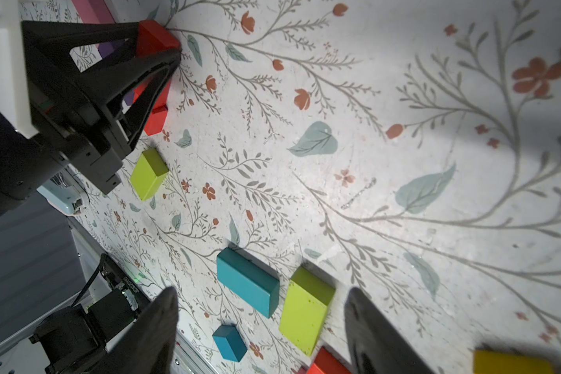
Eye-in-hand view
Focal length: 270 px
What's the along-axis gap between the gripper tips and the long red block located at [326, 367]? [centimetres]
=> Still 4.9cm.
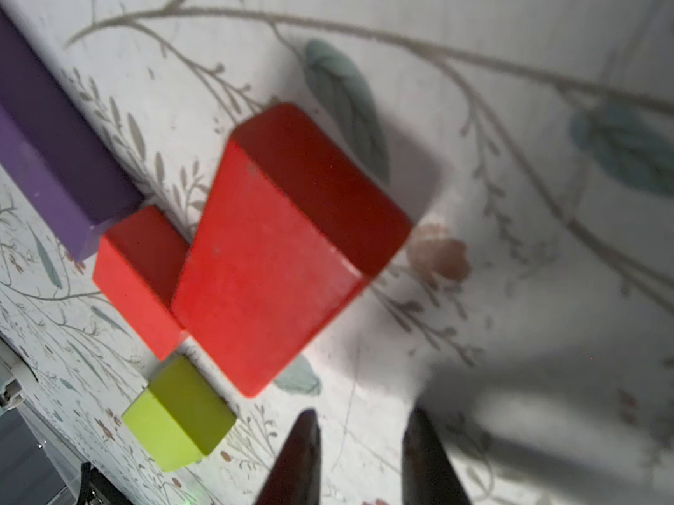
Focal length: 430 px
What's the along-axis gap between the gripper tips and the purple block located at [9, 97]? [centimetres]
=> Still 4.1cm.
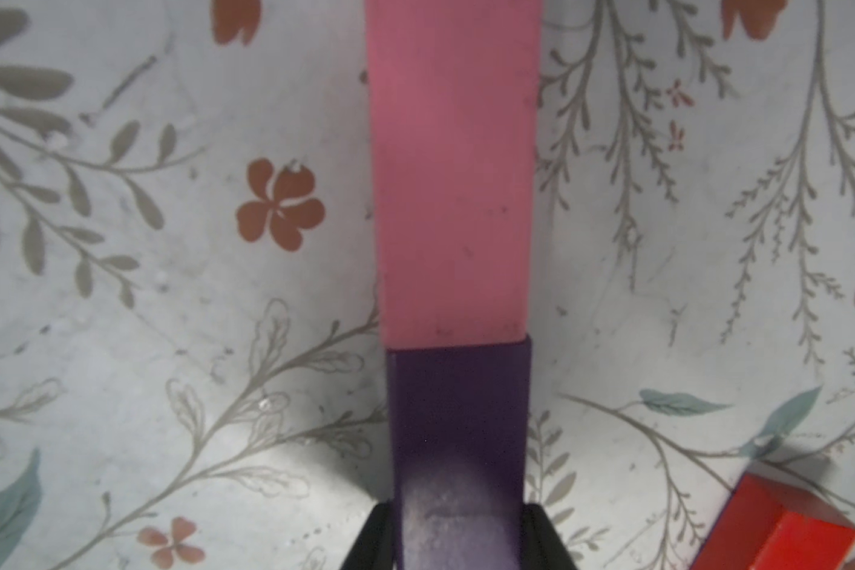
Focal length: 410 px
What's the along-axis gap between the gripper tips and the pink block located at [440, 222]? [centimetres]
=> Still 0.5cm.
